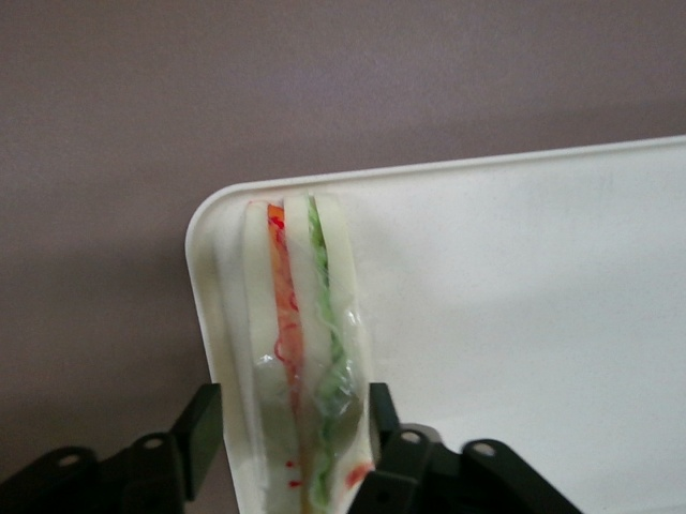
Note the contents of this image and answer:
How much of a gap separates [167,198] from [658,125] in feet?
0.873

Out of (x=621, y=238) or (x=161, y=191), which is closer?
(x=161, y=191)

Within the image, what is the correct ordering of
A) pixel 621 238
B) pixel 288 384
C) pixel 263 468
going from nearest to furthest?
pixel 288 384
pixel 263 468
pixel 621 238

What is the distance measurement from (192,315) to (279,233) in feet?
0.272

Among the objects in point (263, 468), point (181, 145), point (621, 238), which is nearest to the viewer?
point (263, 468)

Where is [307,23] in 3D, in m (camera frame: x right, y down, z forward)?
(-0.019, -0.117, 0.202)

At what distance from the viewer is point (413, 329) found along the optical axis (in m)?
0.238

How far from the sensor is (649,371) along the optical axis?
0.839 ft

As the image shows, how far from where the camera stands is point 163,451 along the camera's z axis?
0.110 metres

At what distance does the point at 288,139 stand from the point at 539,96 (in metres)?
0.133

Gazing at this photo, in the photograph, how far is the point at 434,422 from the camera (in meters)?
0.252

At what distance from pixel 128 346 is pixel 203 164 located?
0.111m

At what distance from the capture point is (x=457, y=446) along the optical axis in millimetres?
257

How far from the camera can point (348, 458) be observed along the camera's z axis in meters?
0.177

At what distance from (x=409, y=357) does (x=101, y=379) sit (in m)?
0.178

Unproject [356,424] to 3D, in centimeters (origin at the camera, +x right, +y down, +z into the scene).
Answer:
(0.4, 6.9, 17.7)

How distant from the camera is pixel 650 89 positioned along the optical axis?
220 mm

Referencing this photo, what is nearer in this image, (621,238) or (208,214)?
(208,214)

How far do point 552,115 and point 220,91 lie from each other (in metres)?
0.173

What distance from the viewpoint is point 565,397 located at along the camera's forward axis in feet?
0.838

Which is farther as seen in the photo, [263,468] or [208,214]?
[208,214]

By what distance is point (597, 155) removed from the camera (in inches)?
8.86

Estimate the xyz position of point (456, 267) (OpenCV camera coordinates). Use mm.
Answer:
(61, 3, 232)
